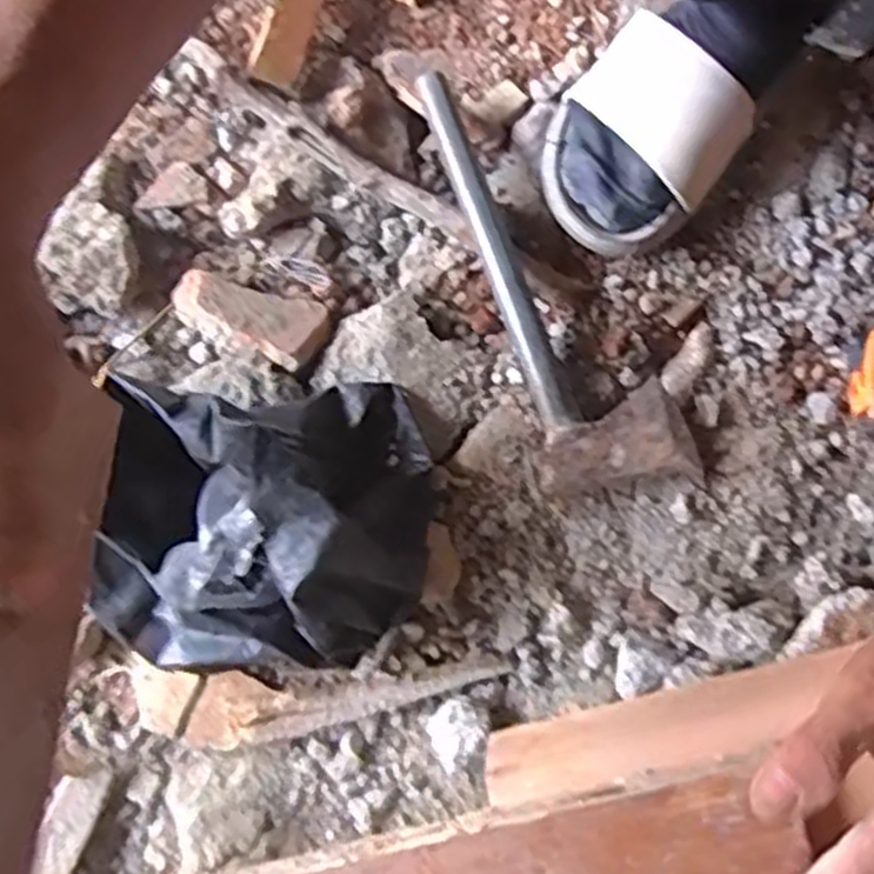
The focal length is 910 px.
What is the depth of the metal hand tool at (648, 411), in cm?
54.0
